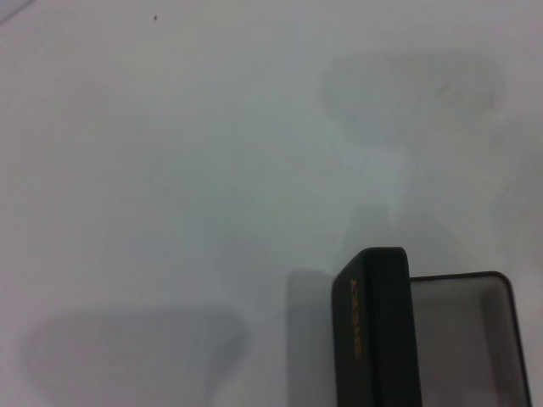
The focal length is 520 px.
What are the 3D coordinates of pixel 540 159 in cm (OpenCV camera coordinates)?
(14.9, -2.5, 28.2)

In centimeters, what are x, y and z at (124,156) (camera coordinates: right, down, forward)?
(-7.9, -2.8, 29.0)

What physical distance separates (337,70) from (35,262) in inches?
7.82

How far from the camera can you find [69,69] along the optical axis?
31.1 cm

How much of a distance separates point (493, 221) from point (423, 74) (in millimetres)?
95

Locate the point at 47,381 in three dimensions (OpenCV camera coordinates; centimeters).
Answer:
(-10.5, 8.4, 25.1)

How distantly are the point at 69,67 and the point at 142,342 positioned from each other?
0.17 meters

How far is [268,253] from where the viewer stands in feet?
0.88

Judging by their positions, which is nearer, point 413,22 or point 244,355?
point 244,355

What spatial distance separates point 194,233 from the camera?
0.27 meters

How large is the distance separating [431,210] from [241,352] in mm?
123

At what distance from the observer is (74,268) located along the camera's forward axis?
26.9 cm

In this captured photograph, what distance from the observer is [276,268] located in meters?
0.27

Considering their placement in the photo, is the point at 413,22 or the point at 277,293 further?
the point at 413,22

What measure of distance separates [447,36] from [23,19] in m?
0.26

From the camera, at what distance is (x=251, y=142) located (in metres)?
0.29

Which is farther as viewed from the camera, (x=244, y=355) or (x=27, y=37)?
(x=27, y=37)

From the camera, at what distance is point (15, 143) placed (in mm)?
295

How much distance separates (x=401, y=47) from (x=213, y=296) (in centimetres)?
18.4

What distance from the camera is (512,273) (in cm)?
26.1

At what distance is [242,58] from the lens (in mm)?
312
